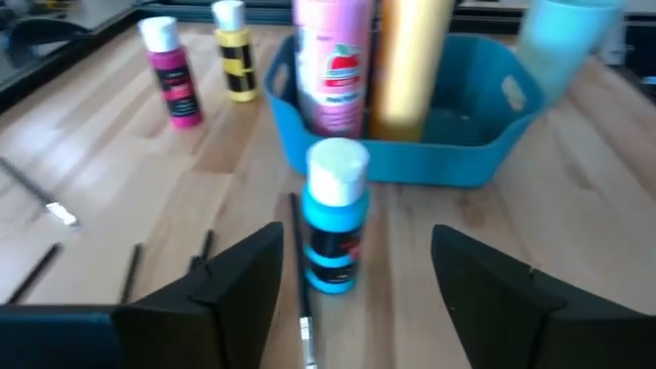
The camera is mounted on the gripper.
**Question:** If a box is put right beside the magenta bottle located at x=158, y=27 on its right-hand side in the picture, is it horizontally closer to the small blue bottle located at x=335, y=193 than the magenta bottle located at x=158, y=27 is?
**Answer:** Yes.

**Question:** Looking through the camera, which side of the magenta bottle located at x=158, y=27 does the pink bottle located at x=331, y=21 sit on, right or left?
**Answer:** Right.

